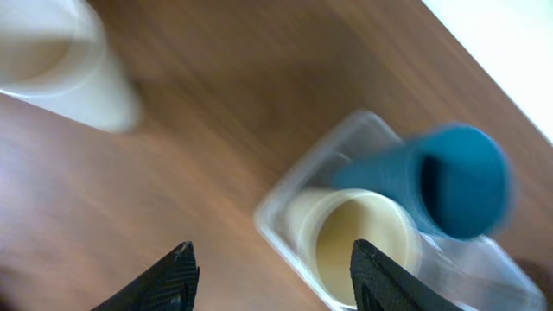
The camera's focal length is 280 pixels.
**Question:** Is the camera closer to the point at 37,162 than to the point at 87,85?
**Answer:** No

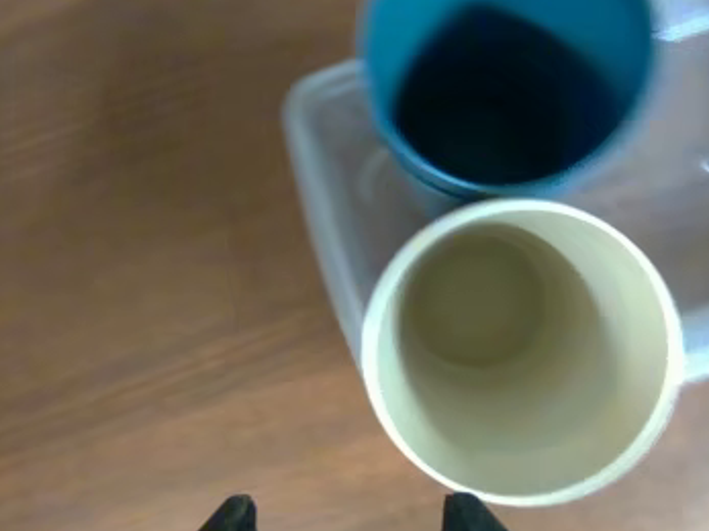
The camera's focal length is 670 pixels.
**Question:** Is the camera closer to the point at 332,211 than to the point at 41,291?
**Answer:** Yes

